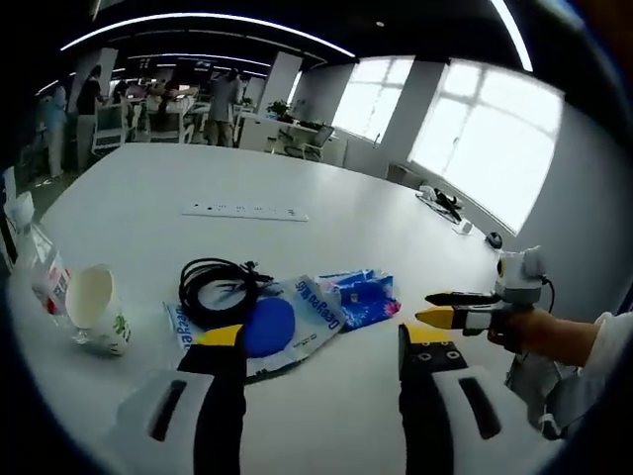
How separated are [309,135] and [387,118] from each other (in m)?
1.36

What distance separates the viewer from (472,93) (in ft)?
5.38

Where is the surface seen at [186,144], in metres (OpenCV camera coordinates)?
(-0.613, -0.409, 0.728)

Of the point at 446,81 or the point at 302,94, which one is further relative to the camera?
the point at 302,94

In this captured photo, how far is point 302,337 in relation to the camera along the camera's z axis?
0.24 meters

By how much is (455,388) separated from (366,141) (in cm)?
375.0

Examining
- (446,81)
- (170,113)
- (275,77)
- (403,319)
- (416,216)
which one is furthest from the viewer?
(275,77)

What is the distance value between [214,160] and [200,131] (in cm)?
233.7

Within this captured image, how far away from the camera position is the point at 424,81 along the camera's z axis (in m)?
2.18

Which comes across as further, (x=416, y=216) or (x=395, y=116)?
(x=395, y=116)

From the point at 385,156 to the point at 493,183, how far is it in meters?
1.74

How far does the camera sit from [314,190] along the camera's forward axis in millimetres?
690

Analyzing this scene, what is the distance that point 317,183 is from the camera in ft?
2.54

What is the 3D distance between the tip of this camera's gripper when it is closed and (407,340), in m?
0.06

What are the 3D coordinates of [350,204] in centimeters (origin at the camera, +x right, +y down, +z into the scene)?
(9.4, -10.6, 69.6)

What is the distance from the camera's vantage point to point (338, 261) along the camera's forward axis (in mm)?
406

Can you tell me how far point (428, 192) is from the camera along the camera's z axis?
142.8 cm

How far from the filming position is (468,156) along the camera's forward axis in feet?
6.15

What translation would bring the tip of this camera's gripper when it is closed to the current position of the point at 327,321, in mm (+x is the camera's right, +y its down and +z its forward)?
(9, 62, 137)

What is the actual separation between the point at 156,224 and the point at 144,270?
12.3 centimetres

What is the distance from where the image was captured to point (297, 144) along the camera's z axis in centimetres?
325.5

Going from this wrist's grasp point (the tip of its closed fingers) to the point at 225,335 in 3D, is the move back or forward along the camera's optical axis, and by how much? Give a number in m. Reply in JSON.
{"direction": "back", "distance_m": 0.033}

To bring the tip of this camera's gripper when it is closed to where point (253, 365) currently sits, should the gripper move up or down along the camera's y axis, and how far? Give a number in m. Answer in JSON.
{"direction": "down", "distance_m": 0.087}

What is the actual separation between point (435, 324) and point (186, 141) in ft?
9.08

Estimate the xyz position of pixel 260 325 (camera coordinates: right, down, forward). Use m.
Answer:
(-0.075, 0.107, 0.227)

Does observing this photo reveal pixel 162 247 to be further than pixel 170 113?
No

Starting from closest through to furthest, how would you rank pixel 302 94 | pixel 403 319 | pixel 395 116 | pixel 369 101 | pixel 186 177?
1. pixel 403 319
2. pixel 186 177
3. pixel 395 116
4. pixel 369 101
5. pixel 302 94
